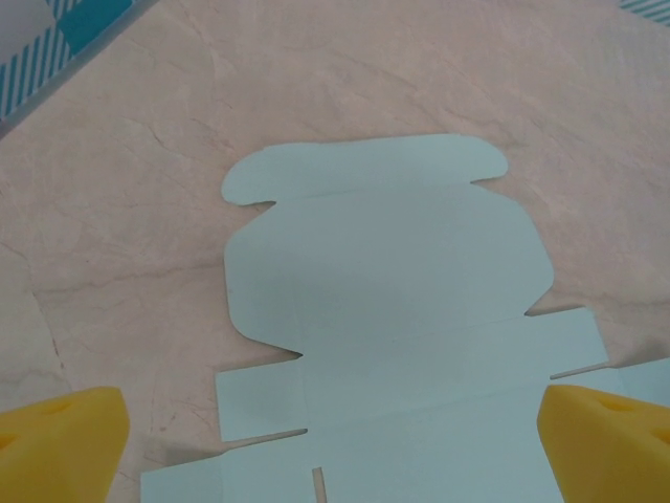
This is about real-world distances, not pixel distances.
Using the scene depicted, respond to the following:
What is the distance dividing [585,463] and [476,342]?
17.8 centimetres

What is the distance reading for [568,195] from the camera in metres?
0.308

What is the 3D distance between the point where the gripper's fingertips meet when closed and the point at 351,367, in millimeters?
146

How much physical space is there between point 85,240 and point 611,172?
386 millimetres

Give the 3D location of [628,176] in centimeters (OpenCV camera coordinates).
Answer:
(23.9, -6.1, 32.4)

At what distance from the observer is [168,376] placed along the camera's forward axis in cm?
22.2

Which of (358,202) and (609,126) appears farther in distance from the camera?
(609,126)

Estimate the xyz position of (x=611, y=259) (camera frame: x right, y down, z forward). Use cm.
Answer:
(20.1, 0.5, 28.9)

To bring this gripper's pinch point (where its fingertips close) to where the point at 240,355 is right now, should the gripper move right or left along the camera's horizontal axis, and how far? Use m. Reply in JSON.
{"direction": "left", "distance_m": 0.051}

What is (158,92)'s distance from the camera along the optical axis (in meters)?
0.303

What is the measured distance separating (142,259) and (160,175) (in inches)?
2.42

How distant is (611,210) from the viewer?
1.010ft

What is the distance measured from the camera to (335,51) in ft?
1.129

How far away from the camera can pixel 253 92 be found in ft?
1.030

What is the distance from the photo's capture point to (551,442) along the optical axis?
0.294 ft

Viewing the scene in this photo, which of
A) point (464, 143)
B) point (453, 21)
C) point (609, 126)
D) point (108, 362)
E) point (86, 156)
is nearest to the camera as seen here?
point (108, 362)

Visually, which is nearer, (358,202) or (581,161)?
(358,202)

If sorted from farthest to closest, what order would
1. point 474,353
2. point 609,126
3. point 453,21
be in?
point 453,21, point 609,126, point 474,353

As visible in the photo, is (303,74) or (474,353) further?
(303,74)

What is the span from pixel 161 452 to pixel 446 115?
11.87 inches

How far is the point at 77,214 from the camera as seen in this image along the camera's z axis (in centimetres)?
25.5

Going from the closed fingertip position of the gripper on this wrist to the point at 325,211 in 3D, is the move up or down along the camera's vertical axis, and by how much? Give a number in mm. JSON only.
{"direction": "up", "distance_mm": 63}

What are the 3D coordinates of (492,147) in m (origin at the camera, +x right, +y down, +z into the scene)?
(0.128, -0.082, 0.320)

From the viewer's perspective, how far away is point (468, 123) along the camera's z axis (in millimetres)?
327

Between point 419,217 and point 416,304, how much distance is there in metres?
0.063

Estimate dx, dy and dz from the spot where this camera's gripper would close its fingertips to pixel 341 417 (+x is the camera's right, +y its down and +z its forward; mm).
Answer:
(6, 55, 131)

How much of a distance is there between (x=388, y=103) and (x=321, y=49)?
76mm
